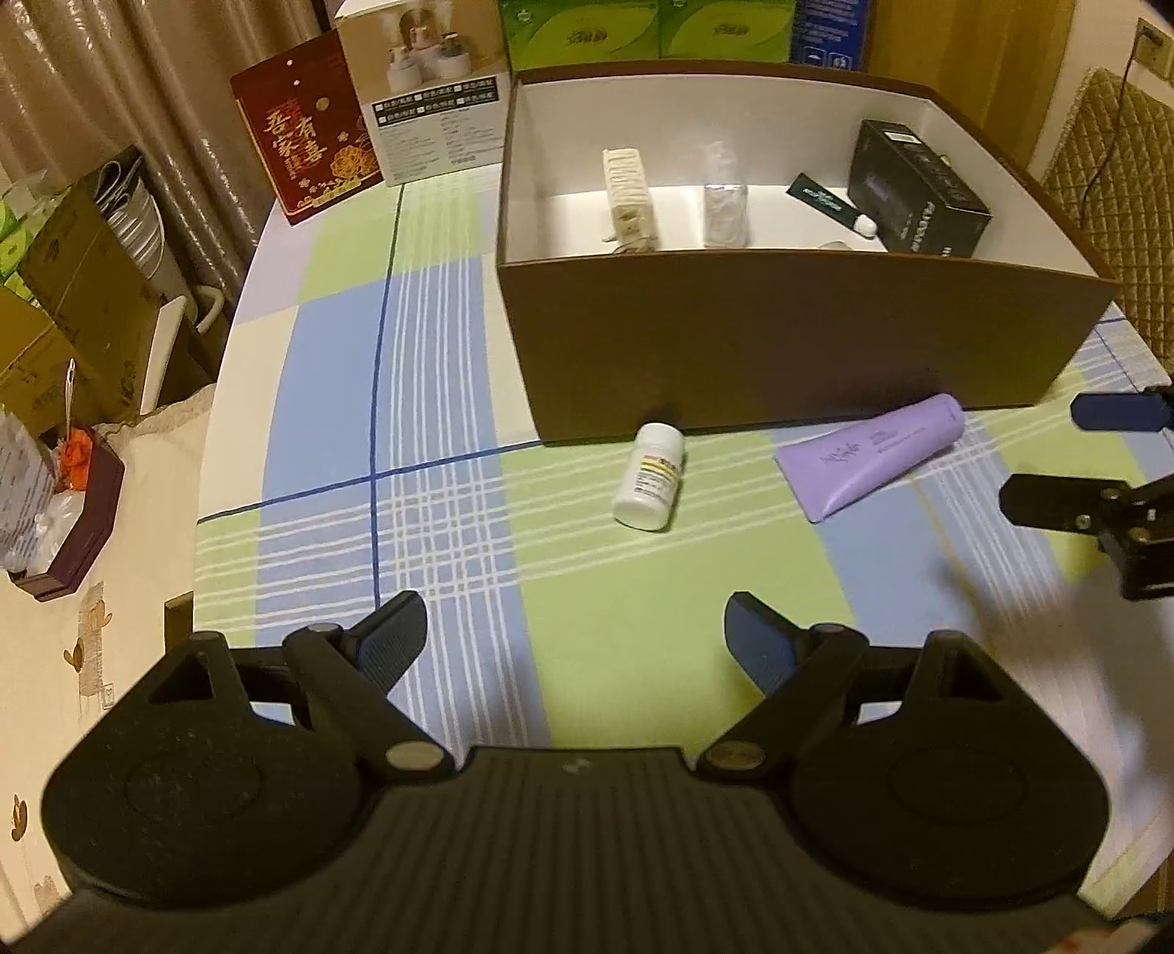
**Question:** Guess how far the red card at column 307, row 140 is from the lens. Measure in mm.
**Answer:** 374 millimetres.

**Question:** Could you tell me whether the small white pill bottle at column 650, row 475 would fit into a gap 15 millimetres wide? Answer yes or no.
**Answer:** No.

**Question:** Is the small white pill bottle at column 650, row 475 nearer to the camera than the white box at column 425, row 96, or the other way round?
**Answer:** The small white pill bottle.

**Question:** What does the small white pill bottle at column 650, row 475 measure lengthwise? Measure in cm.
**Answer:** 5.2 centimetres.

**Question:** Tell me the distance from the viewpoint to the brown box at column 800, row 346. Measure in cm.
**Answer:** 22.7 centimetres.

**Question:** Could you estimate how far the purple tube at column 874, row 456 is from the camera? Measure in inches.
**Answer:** 10.0 inches.

